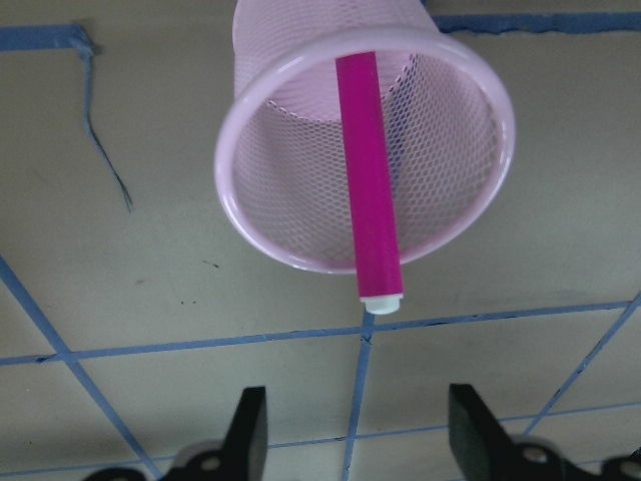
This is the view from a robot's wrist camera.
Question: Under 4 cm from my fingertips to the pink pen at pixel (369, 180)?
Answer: no

